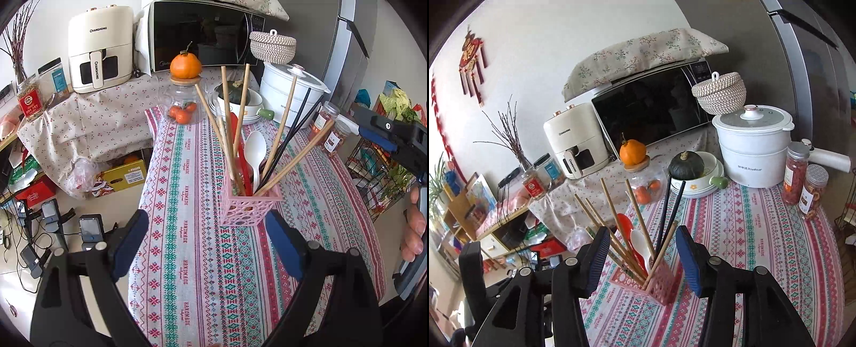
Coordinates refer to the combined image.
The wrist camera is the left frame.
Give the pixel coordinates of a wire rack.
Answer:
(379, 171)

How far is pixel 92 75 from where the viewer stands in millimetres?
321

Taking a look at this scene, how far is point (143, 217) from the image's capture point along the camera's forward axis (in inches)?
3.75

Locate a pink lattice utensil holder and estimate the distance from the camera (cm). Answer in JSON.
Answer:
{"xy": [250, 207], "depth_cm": 22.9}

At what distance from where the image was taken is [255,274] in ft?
0.71

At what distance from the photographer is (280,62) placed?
1.399ft

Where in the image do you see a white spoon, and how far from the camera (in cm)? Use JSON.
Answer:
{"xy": [255, 150], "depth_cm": 23.1}

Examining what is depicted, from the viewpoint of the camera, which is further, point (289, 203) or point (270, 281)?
point (289, 203)

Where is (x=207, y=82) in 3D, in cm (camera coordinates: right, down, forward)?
(0.6, -34.2, 59.8)

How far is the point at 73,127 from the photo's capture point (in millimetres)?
394

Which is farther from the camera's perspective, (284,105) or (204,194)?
(284,105)

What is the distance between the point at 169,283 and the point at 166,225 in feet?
0.33

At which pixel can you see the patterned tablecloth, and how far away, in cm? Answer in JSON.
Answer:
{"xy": [192, 256], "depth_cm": 23.2}

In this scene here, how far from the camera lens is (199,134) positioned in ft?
1.39

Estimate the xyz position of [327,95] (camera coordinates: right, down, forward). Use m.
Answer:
(0.525, -0.316, 0.515)

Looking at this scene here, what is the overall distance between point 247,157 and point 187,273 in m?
0.20

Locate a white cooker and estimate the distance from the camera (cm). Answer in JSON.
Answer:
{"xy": [276, 91], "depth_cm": 42.6}

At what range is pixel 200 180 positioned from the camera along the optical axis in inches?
13.00

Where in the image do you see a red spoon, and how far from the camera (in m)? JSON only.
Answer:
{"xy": [241, 157], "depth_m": 0.240}

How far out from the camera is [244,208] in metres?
0.22

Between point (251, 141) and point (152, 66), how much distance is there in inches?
16.08

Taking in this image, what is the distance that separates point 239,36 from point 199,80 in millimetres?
305

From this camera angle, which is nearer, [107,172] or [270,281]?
[270,281]
